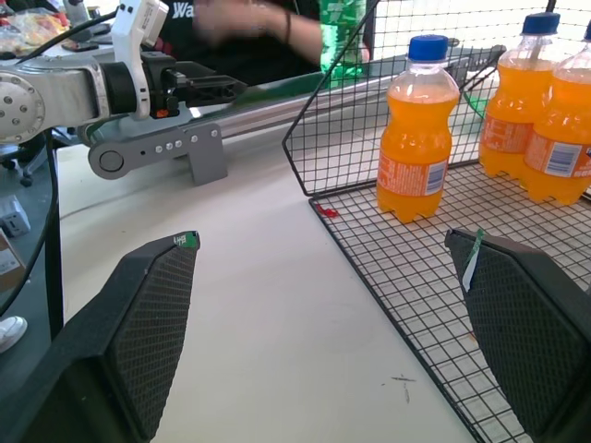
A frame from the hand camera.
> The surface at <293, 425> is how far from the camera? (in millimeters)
202 millimeters
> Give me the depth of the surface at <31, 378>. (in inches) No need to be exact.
2 inches
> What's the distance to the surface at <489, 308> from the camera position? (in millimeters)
80 millimeters
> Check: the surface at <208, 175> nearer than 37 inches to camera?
Yes
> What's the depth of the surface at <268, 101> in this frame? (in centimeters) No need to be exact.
45 centimeters
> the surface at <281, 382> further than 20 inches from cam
No
